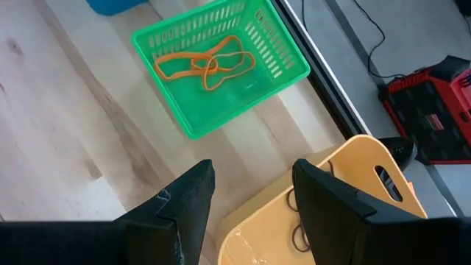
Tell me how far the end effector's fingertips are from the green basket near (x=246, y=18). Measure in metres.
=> approx. 0.236 m
